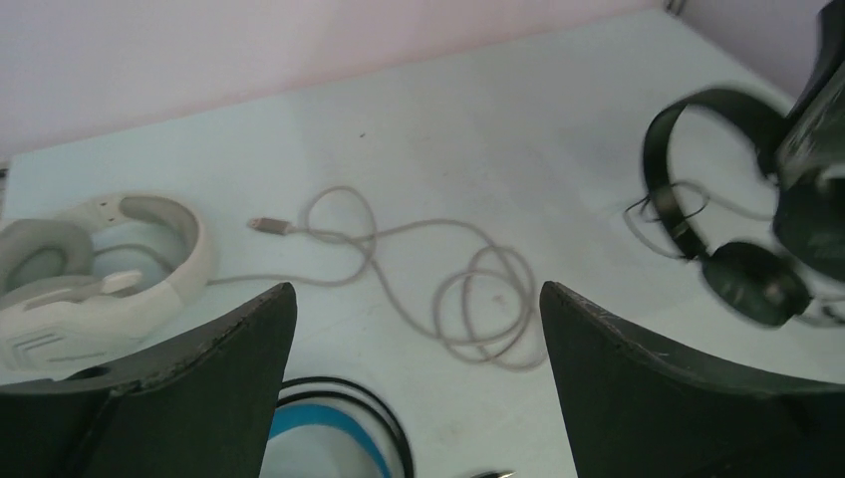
From the camera's view, which side of the white headphones at (78, 321) should you push, left or right, to slide it toward the black headband at (758, 121)?
left

Suppose you trimmed away the right half of the picture. Would most of the white headphones at (78, 321) remain?
yes

